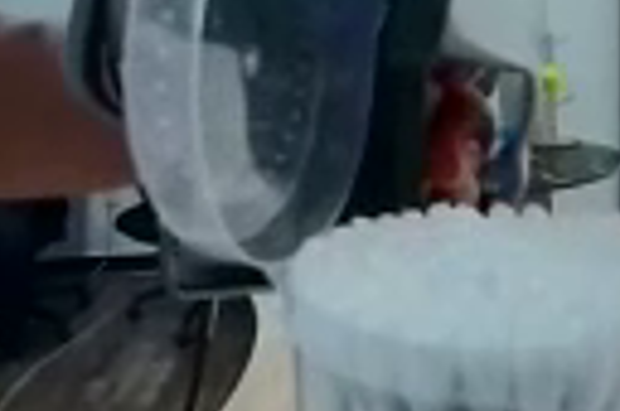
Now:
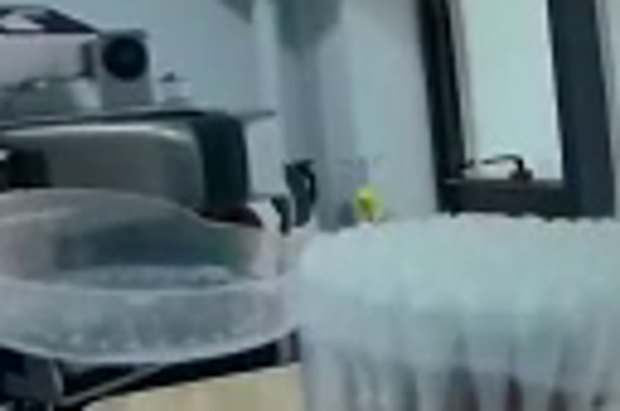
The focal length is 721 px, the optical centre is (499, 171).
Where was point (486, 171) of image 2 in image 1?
out of view
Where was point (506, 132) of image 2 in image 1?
out of view
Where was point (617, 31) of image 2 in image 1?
out of view
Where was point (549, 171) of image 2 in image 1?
out of view
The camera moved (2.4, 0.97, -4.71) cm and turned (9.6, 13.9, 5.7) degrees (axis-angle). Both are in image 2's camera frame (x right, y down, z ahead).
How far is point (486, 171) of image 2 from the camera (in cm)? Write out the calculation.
Same point in image 1: out of view, so can't triangulate
Depth ≈ 220.3 cm
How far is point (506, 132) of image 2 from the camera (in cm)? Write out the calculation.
Same point in image 1: out of view, so can't triangulate
Depth ≈ 210.2 cm
